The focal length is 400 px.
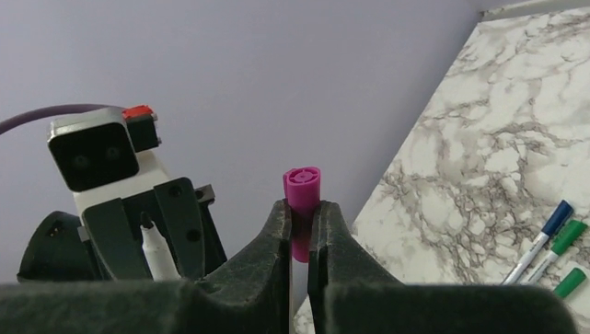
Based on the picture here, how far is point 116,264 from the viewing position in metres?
0.219

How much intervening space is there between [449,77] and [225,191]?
0.481 m

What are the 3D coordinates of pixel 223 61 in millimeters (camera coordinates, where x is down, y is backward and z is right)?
(-187, -713, -125)

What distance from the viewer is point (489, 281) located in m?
0.450

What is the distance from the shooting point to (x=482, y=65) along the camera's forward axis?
0.664 meters

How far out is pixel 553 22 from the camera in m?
0.561

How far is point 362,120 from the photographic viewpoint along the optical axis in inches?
31.08

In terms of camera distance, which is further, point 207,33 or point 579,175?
point 207,33

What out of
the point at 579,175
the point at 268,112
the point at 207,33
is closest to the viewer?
the point at 579,175

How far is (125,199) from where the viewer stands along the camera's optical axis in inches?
9.48

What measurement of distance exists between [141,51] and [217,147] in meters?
0.206

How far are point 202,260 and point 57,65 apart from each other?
23.36 inches

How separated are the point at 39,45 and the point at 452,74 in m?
0.710

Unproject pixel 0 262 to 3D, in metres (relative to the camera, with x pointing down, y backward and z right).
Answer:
(0.162, -0.716, -0.497)

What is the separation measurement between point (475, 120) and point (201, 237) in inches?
20.55

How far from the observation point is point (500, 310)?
0.031 m

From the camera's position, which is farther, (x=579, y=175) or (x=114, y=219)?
(x=579, y=175)

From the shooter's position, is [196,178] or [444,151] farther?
[196,178]

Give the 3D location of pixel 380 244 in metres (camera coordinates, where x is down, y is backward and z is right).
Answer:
(0.132, -0.676, 0.147)

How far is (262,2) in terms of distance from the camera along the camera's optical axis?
2.311 feet

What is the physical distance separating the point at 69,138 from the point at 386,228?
1.796 feet

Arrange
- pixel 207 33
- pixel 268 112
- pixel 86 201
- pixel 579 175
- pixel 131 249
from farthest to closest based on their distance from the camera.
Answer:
pixel 268 112 > pixel 207 33 > pixel 579 175 > pixel 86 201 > pixel 131 249

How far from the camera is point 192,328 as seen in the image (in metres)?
0.035
